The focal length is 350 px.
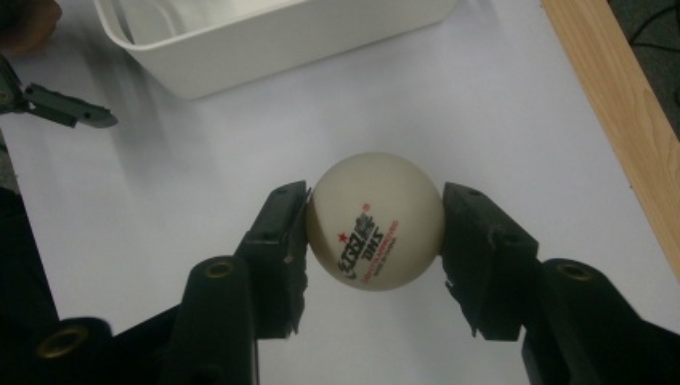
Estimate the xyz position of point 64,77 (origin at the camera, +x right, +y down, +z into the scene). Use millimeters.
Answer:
(-232, -97, 292)

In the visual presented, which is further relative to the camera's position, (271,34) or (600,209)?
(600,209)

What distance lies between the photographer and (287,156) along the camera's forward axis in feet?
0.988

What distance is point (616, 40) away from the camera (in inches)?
14.67

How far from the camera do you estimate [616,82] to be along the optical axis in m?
0.366

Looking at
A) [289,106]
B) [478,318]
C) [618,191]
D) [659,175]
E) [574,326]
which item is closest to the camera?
[574,326]

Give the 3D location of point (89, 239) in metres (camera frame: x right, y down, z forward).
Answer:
(-0.199, 0.038, 0.275)

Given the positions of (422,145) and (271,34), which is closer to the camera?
(271,34)

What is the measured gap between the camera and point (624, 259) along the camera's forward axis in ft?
1.060

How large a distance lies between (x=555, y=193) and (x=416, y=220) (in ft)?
0.986

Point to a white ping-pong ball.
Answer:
(374, 220)

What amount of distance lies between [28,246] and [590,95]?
0.638 m

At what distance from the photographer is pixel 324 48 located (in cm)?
29.2

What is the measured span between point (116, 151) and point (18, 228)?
25.0 centimetres

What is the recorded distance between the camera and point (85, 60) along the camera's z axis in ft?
0.972

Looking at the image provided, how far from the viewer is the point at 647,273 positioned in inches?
12.74

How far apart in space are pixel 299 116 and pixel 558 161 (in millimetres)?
248

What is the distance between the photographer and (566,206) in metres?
0.324
